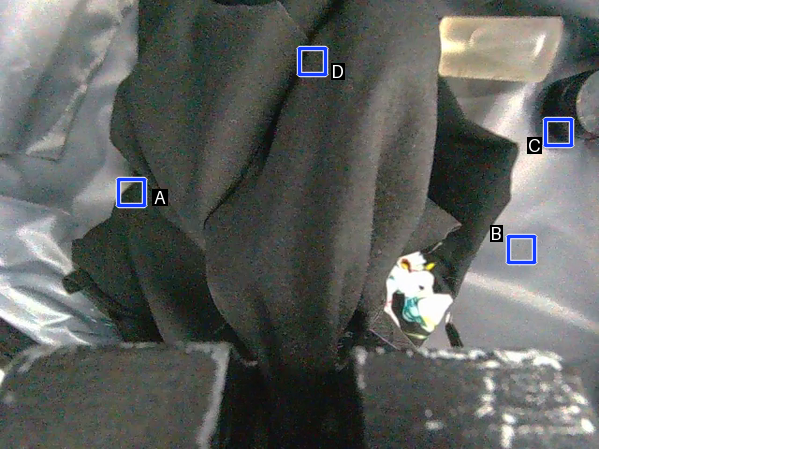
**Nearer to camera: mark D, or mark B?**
mark D

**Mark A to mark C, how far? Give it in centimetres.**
31

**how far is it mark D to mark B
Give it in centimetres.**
24

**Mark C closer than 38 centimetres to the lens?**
yes

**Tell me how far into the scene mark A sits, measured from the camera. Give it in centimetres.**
26

